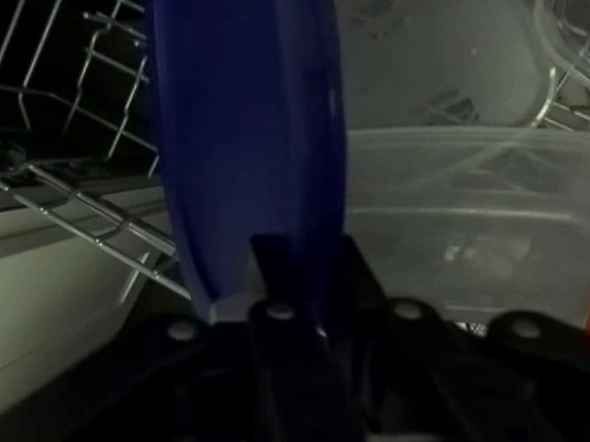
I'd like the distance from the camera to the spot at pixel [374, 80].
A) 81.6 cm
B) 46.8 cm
B)
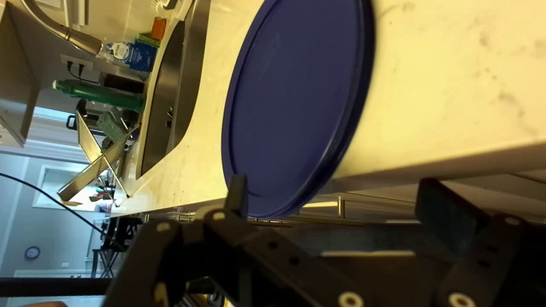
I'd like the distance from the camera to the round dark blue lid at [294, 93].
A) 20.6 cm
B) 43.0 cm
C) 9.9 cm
A)
